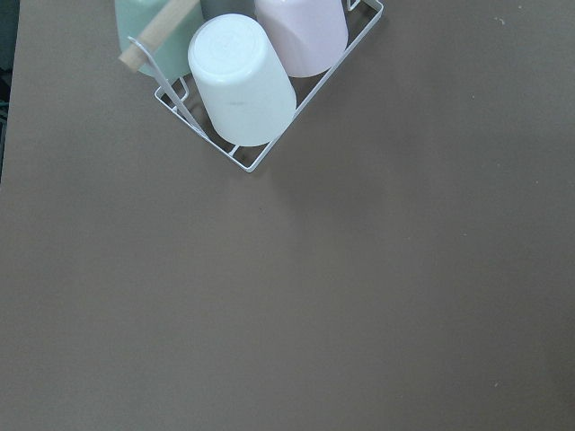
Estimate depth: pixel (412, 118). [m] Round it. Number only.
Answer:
0.44
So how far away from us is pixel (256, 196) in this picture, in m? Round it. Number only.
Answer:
0.43
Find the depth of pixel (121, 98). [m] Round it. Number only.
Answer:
0.45
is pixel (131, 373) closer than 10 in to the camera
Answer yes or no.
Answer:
no
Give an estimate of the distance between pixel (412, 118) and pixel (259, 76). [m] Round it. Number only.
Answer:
0.21
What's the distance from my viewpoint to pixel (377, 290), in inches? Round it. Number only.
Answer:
16
